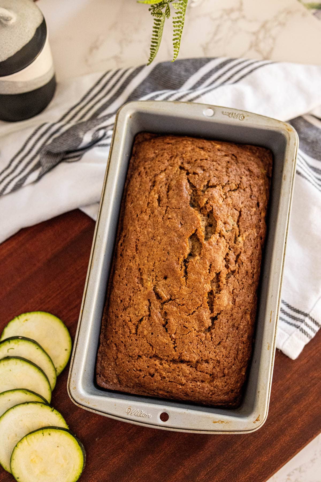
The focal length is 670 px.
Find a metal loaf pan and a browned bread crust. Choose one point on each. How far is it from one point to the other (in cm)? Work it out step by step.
Metal loaf pan: pixel (270, 267), depth ~ 53.5 cm
Browned bread crust: pixel (185, 270), depth ~ 54.2 cm
Difference in the image plane ~ 6.7 cm
Depth difference = 54.2 - 53.5 = 0.7 cm
Straight-line distance = sqrt(difference in the image plane**2 + depth difference**2) = sqrt(6.7**2 + 0.7**2) = 6.7 cm
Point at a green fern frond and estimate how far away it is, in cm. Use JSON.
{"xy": [156, 35], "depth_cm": 53.6}
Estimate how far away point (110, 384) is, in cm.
55.6
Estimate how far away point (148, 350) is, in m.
0.545
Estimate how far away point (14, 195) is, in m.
0.637
